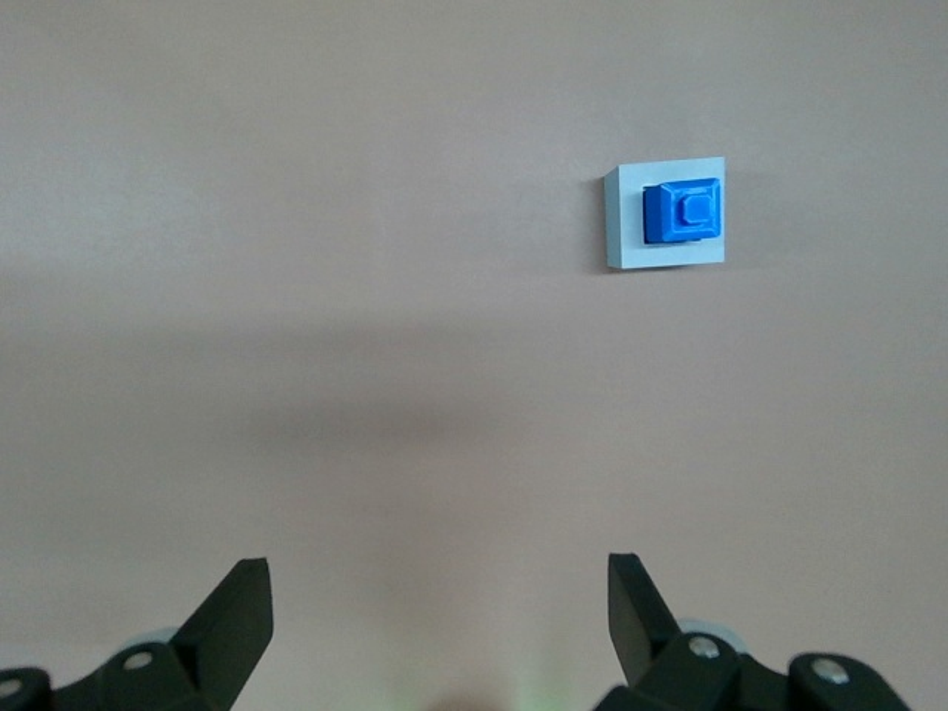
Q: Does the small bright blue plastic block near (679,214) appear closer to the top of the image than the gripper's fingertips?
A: yes
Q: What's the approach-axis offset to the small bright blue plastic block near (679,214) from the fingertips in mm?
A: 332
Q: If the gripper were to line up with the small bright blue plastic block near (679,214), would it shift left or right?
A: right
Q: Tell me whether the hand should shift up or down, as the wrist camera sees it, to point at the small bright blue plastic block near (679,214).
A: up
